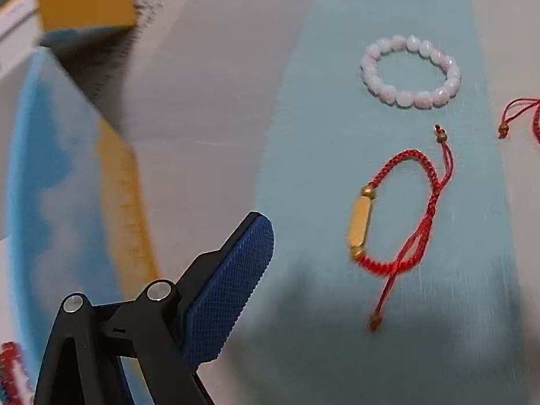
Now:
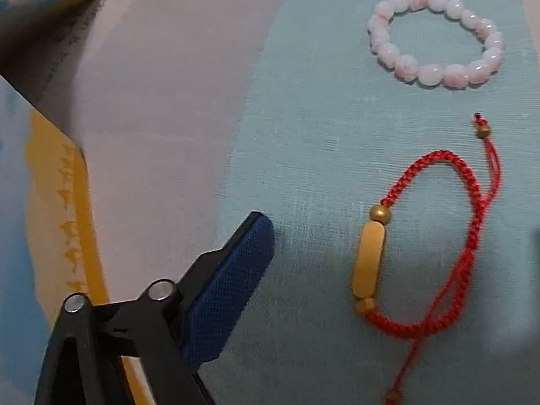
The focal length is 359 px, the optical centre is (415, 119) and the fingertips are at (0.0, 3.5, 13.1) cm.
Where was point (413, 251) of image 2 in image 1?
[390, 216]
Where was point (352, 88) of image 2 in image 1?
[349, 108]
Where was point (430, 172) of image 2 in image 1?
[403, 164]
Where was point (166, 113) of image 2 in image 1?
[208, 125]
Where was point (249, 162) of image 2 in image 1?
[276, 160]
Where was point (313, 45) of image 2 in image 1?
[320, 77]
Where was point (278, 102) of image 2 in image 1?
[296, 118]
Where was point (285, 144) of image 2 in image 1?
[302, 147]
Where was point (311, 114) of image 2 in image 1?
[320, 126]
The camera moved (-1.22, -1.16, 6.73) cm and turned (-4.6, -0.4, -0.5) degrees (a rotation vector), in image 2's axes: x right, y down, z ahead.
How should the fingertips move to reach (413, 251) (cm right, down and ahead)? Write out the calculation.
Match in image 1: (390, 216)
Lens distortion: small
With the camera's turn undone = (390, 216) rotated by (4.6, 0.4, 0.5) degrees = (392, 185)
Shift in y = 185 - 251 = -66 px
Pixels from centre = 185 - 119 = 66 px
Depth = (focal length * move down - pixels from centre * move ahead) / shift = (359 * (-1.16) - 66 * 6.73) / (-66) = (-416.44 - 444.18) / (-66) = -860.62 / (-66) = 13.0 cm
Right of the camera ~ -0.1 cm
Down from the camera ~ 5.0 cm
Offset = (right, down, depth) - fingertips = (-0.1, 5.0, 13.0) - (0.0, 3.5, 13.1) = (-0.1, 1.5, -0.1) cm
Would the fingertips close on that exact spot? maybe
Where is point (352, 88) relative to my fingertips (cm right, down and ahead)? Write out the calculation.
Match in image 1: (349, 108)
Lens distortion: too large to triangulate
Estimated depth ~ 16.8 cm
Right of the camera = (x - centre x) * depth / focal length = (352 - 415) * 16.8 / 359 = -2.9 cm
Down from the camera = (y - centre y) * depth / focal length = (88 - 119) * 16.8 / 359 = -1.5 cm
Offset = (right, down, depth) - fingertips = (-2.9, -1.5, 16.8) - (0.0, 3.5, 13.1) = (-2.9, -5.0, 3.7) cm
Would the fingertips close on that exact spot? no
